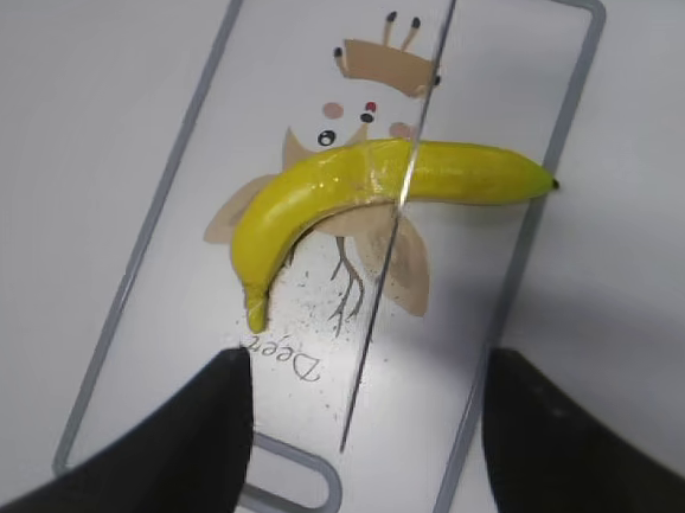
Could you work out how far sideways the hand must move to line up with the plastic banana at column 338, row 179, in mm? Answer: left 12 millimetres
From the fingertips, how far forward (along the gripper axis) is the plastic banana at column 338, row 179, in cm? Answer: 19.0 centimetres
